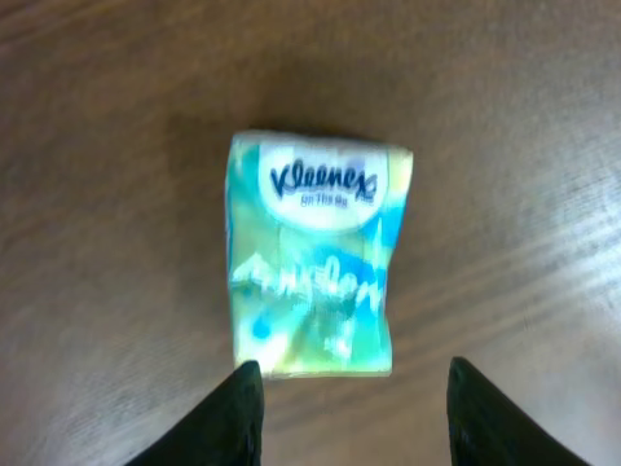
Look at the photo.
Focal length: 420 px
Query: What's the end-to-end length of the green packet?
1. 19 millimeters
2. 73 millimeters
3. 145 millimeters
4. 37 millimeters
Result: 2
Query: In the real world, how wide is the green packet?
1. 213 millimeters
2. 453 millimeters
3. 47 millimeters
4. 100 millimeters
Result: 3
